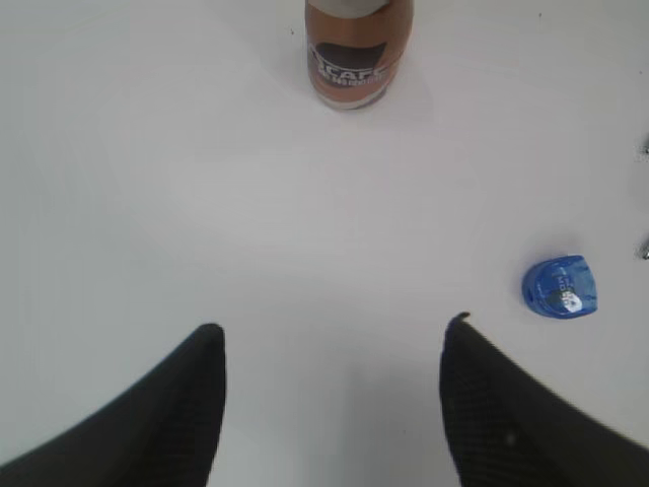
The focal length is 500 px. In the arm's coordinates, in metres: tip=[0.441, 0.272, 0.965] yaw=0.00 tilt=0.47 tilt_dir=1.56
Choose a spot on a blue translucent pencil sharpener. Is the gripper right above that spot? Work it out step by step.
Blue translucent pencil sharpener: at (560, 289)
Going straight down, the gripper lands at: (327, 306)
Error right in the image ≈ 0.139 m
Error up in the image ≈ 0.013 m
Image right, in the arm's axes = (cos(yaw), sin(yaw)) = (cos(0.00), sin(0.00)) = (1.000, 0.000)
Image up, in the arm's axes = (-sin(yaw), cos(yaw)) = (0.000, 1.000)
Move = error right × image right + error up × image up = 0.139 × (1.000, 0.000) + 0.013 × (0.000, 1.000) = (0.139, 0.013) m
Goal = tip + move = (0.441, 0.272) + (0.139, 0.013) = (0.580, 0.285) m
Length of the move = √(0.139² + 0.013²) = 0.140 m
Lined up (within 0.02 m)? 0.140 ≥ 0.02, so no
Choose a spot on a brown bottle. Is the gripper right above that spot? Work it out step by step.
Brown bottle: at (357, 38)
Going straight down, the gripper lands at: (327, 306)
Error right in the image ≈ 0.012 m
Error up in the image ≈ 0.134 m
Image right, in the arm's axes = (cos(yaw), sin(yaw)) = (cos(0.00), sin(0.00)) = (1.000, 0.000)
Image up, in the arm's axes = (-sin(yaw), cos(yaw)) = (0.000, 1.000)
Move = error right × image right + error up × image up = 0.012 × (1.000, 0.000) + 0.134 × (0.000, 1.000) = (0.012, 0.134) m
Goal = tip + move = (0.441, 0.272) + (0.012, 0.134) = (0.453, 0.406) m
Length of the move = √(0.012² + 0.134²) = 0.135 m
Lined up (within 0.02 m)? 0.135 ≥ 0.02, so no
